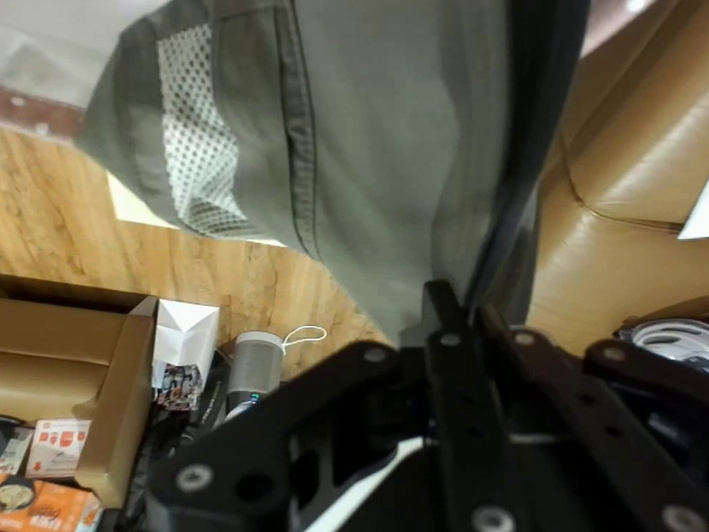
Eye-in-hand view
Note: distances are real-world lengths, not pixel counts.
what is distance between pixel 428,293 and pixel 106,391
2.081 m
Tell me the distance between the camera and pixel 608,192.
0.902 m
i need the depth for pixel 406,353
0.131 m
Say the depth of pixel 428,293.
0.159 m
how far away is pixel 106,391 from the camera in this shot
1.973 m
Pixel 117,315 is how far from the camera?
2.126 m
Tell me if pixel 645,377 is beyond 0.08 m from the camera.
yes
